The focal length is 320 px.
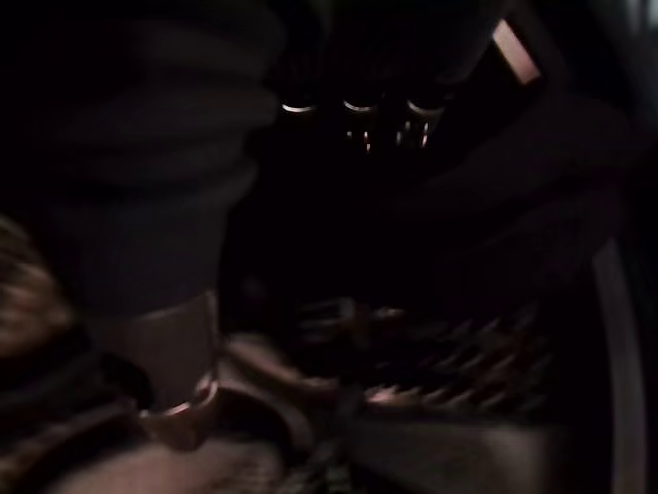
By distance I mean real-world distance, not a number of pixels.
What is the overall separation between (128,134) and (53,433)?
0.383 feet

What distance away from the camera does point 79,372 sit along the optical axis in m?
0.112

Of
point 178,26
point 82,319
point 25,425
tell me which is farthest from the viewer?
point 25,425

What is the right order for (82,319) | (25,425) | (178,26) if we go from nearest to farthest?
(178,26) → (82,319) → (25,425)

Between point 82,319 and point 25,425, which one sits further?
point 25,425

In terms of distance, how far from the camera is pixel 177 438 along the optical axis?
0.083m

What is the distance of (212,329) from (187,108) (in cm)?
4.8

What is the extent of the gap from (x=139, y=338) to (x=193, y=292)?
1.3 cm

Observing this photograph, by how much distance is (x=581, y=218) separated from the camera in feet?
0.414

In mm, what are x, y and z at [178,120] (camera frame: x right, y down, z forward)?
(-20, -21, 47)

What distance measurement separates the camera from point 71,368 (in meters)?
0.114

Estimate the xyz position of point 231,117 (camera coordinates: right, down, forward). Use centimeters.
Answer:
(-1.3, -2.4, 5.3)

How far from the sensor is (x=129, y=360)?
0.222 feet

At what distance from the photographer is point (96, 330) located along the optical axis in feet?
0.213

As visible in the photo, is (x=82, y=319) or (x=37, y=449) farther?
(x=37, y=449)

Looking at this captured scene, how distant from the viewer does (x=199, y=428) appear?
84 mm

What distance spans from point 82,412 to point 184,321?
0.077 metres

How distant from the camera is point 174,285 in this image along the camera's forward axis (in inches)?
2.46

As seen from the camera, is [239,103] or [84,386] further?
[84,386]

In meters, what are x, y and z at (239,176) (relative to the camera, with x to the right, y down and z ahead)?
(-0.014, -0.016, 0.062)

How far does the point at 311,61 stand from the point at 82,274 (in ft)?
0.220

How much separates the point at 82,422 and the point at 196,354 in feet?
0.240

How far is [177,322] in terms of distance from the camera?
67mm
